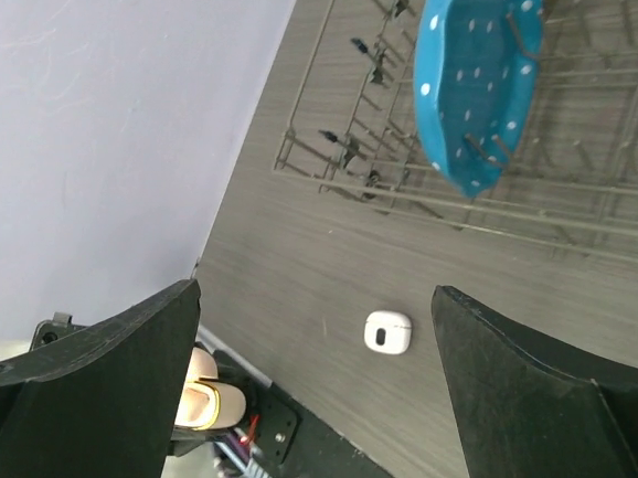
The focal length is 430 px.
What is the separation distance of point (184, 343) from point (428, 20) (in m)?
0.230

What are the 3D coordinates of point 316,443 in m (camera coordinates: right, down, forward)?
(-0.003, 0.242, 0.508)

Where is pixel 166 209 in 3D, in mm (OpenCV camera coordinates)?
(-272, -53, 769)

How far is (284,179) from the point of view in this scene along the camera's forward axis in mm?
660

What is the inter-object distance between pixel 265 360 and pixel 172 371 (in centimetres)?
49.2

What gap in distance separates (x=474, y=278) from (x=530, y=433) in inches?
14.61

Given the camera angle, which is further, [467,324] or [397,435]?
[397,435]

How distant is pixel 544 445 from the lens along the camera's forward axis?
0.243ft

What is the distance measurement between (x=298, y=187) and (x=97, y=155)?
0.320m

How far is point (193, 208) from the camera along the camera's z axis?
2.643 ft

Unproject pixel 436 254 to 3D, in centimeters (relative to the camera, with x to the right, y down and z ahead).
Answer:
(12.7, 1.7, 46.5)

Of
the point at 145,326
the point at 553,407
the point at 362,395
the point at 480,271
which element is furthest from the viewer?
the point at 362,395

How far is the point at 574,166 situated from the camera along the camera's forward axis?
1.291 ft

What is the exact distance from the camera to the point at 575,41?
0.417 m

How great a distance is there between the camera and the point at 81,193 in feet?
2.190

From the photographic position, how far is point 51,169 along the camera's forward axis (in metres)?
0.631

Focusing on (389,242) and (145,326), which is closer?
(145,326)

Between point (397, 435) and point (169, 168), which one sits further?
point (169, 168)

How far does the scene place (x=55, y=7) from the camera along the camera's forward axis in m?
0.581

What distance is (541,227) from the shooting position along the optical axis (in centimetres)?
40.1

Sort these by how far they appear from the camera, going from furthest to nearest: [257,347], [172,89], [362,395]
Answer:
[172,89] → [257,347] → [362,395]

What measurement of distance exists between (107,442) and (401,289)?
42.0 centimetres

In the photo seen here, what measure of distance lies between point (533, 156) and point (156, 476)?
1.390ft
